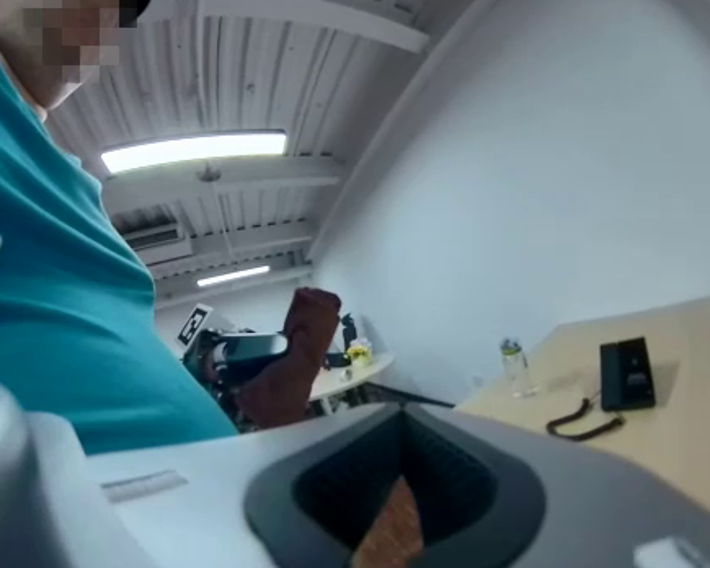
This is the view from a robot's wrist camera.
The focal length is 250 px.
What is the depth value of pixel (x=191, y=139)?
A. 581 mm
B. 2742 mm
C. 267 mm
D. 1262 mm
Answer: D.
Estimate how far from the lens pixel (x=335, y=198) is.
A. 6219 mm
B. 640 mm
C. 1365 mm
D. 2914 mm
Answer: D.
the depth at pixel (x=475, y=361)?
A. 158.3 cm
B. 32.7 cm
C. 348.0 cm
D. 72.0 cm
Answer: A.
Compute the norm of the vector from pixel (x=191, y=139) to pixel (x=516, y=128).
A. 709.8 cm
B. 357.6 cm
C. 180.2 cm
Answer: C.
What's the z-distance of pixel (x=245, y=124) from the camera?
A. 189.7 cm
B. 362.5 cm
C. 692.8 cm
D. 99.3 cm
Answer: A.
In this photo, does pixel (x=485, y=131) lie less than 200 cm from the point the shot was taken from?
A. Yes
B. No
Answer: A.
